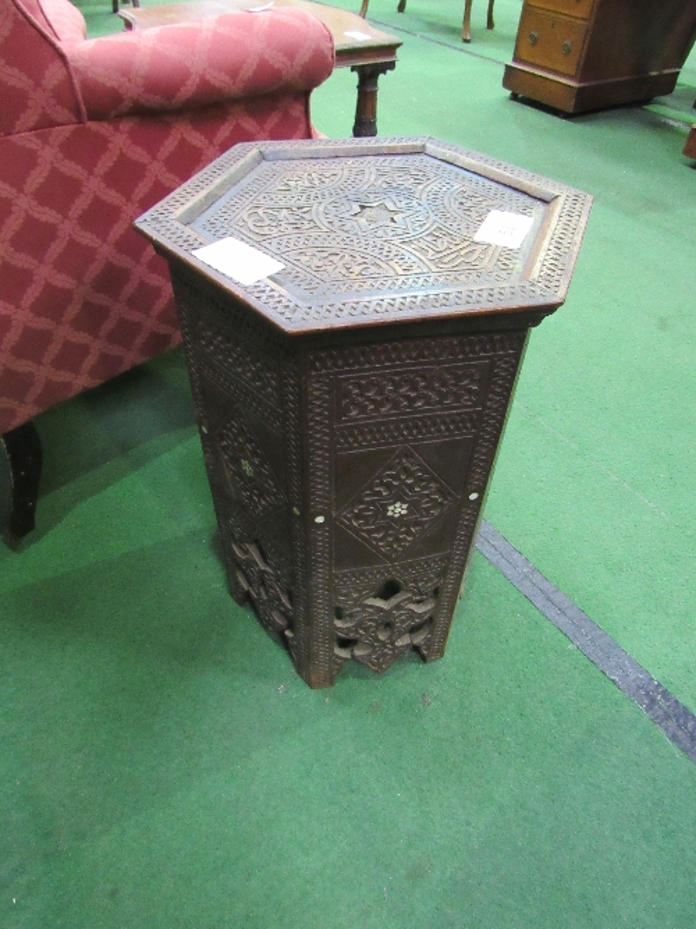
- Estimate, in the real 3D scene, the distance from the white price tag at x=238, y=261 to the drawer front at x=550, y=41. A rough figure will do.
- Around 8 feet.
